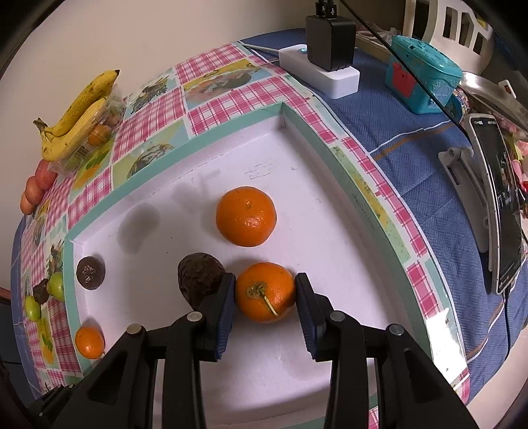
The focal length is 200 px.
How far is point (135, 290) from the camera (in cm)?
15.0
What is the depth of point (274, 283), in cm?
10.5
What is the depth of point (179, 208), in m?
0.168
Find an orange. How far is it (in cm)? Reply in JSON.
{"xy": [246, 215], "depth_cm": 12.0}
